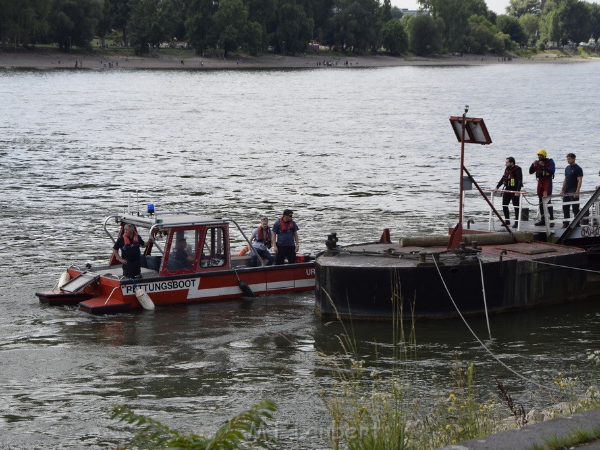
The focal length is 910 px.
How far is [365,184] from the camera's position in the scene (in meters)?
40.2

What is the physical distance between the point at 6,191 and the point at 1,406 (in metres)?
26.0

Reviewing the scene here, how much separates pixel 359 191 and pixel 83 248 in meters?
14.6

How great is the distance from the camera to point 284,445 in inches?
464

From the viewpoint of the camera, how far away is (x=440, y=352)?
16.2 m

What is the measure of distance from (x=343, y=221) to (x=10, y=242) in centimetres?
1067

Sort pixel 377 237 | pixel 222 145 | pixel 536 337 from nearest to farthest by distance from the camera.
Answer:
pixel 536 337
pixel 377 237
pixel 222 145

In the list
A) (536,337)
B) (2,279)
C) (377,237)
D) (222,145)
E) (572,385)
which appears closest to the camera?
(572,385)

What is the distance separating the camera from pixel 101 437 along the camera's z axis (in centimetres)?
1232

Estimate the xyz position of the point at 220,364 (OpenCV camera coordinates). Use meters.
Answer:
(-1.36, 2.40, 15.67)

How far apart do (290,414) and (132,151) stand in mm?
43338

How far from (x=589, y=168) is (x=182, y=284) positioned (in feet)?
109

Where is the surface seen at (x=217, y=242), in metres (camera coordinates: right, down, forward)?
(-1.79, 0.39, 19.75)

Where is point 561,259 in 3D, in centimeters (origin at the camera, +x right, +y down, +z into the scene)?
(543, 71, 1878)

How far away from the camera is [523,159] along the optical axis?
52710mm

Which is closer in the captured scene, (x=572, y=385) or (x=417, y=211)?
(x=572, y=385)

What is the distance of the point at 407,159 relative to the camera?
2013 inches

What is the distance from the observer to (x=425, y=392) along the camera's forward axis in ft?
44.9

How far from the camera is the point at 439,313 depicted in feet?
58.2

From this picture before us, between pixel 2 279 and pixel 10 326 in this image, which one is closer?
pixel 10 326

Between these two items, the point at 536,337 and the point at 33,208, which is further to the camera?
the point at 33,208

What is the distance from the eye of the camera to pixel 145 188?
129ft

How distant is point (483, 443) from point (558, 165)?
140 feet
